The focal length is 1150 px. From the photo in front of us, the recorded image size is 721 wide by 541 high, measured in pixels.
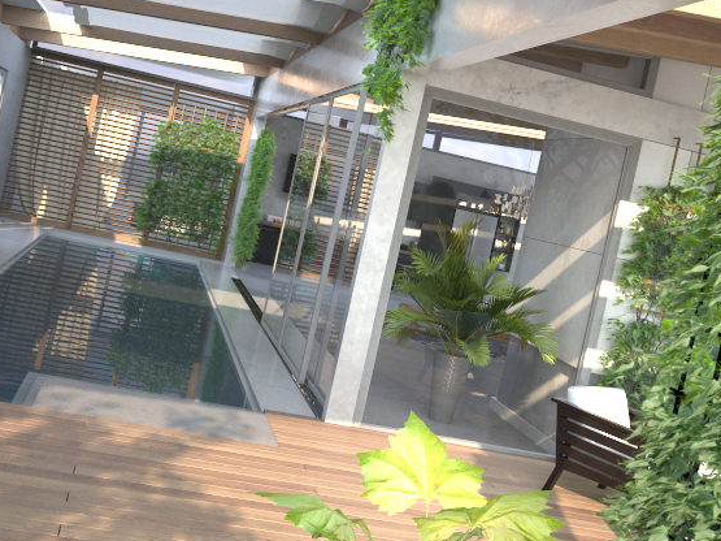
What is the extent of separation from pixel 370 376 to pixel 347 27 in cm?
445

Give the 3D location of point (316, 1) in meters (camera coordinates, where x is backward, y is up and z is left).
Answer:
(-12.16, 2.84, 0.46)

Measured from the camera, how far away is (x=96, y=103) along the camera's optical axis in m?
21.4

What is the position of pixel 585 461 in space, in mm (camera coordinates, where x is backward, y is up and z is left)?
(-7749, -1285, -1519)

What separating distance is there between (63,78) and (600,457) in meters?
16.5

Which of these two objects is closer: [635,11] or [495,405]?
[635,11]

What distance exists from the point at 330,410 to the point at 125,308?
201 inches

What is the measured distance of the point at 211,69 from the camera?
850 inches

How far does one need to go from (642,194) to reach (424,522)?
8.25 metres

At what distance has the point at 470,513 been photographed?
1.17 m

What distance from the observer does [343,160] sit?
34.2 feet

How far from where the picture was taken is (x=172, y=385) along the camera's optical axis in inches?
370

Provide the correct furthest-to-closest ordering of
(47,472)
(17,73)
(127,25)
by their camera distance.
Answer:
1. (17,73)
2. (127,25)
3. (47,472)

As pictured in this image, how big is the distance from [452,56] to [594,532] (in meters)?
3.10

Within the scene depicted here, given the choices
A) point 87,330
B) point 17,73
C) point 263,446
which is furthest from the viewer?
point 17,73

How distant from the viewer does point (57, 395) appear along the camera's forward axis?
7813 mm

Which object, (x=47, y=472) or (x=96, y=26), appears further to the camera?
(x=96, y=26)

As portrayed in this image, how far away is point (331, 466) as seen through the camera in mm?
7425

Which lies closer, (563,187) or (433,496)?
(433,496)

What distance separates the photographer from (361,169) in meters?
9.92

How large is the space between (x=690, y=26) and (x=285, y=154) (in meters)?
16.6

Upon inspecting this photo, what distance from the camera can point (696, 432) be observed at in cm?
322

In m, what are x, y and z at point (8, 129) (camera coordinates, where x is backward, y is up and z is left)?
(-20.14, 2.43, 6.05)
